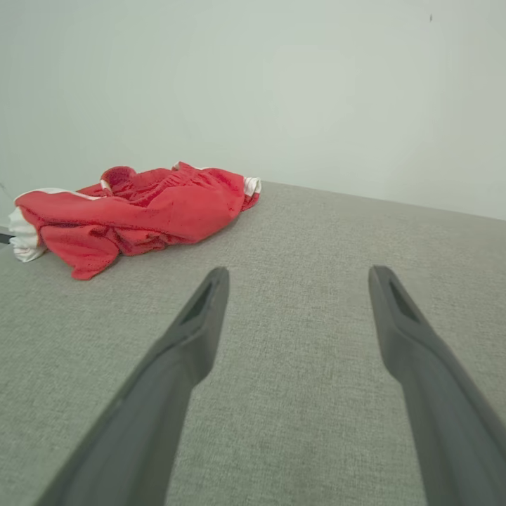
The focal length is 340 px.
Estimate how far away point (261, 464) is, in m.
0.180
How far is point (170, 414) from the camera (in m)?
0.070
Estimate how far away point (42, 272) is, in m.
0.285
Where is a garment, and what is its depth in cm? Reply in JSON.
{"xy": [158, 208], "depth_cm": 28.5}
